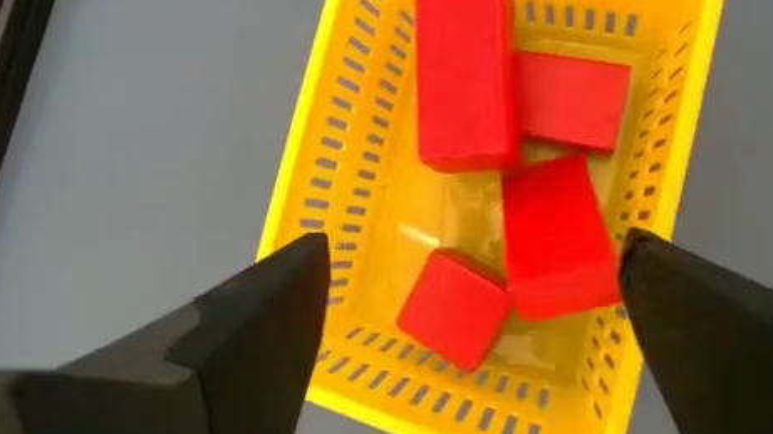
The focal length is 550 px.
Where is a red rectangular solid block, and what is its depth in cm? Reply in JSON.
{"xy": [466, 91], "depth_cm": 17.1}
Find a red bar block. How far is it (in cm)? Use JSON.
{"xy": [560, 250], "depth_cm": 16.7}
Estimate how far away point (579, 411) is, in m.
0.177
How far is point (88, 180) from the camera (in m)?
0.280
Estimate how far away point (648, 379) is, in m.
0.192
